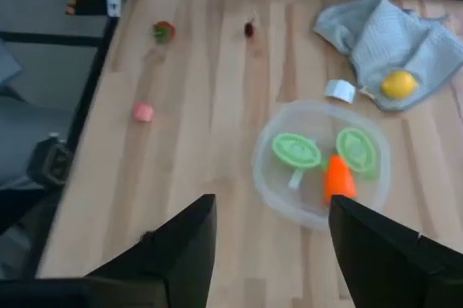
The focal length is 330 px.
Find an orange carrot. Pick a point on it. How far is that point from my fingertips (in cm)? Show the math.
Where the fingertips would meet: pixel (282, 208), depth ≈ 10.9 cm
Orange carrot: pixel (339, 180), depth ≈ 42.2 cm
Ahead = object depth − fingertip depth = 42.2 − 10.9 = 31.3 cm
Right of the fingertips ≈ 10.3 cm
Down from the fingertips ≈ 1.7 cm
Straight-line distance = √(ahead² + right² + down²) = √(31.3² + 10.3² + 1.7²) = 33.0 cm
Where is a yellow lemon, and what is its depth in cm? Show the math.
Position in the image: (399, 84)
Opposite edges: (387, 96), (410, 73)
Apparent size = √((410 − 387)² + (96 − 73)²) = 33 px
Actual size ≈ 4.9 cm
Depth = focal length × actual size ÷ apparent size = 330 × 4.9 ÷ 33 = 49.0 cm
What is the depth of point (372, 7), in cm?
56.9
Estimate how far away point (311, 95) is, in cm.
53.5
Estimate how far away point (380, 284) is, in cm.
7.6
